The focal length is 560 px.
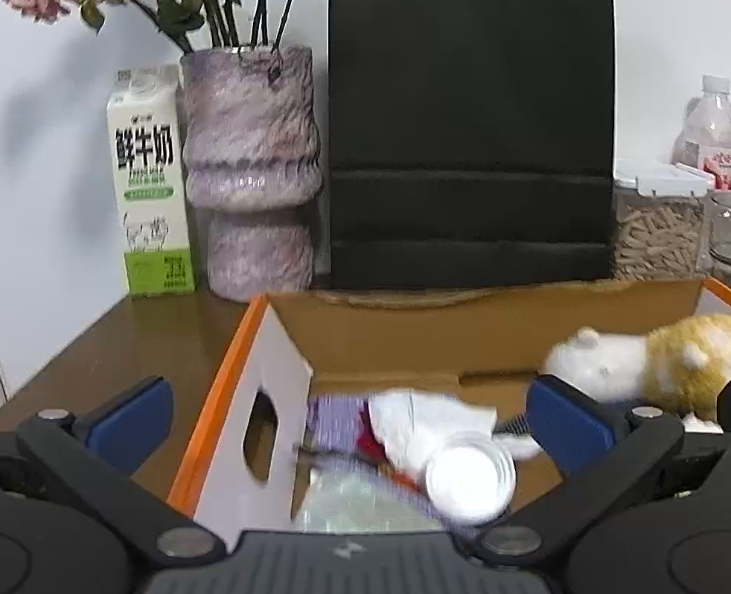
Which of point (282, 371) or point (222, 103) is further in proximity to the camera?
point (222, 103)

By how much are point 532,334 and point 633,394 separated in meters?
0.093

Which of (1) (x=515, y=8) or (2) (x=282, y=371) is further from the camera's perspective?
(1) (x=515, y=8)

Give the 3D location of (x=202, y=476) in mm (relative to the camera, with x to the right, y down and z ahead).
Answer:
(-64, 72, 205)

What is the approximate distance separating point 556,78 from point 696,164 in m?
0.213

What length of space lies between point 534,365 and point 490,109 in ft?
0.729

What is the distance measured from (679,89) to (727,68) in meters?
0.077

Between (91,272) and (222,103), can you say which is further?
(91,272)

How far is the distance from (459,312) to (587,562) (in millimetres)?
323

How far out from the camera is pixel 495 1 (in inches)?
16.60

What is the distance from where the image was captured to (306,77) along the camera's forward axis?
1.591 feet

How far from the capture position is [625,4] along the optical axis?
0.499 m

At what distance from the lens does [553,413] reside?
129 mm

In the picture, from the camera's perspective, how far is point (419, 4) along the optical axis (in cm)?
43.2

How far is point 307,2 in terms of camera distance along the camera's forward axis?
1.742ft

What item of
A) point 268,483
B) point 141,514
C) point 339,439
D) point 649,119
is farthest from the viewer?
point 649,119

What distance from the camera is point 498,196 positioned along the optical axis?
0.482m

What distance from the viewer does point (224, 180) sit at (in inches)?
19.04

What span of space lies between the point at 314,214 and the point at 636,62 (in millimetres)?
394

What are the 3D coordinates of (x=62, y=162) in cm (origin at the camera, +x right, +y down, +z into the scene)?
(-39.2, -16.7, 62.9)

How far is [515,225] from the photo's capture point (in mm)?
489

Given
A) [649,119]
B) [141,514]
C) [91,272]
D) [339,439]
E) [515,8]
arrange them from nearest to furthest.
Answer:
[141,514], [339,439], [515,8], [649,119], [91,272]

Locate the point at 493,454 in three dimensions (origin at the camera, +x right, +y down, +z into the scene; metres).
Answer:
(0.061, 0.076, 0.254)
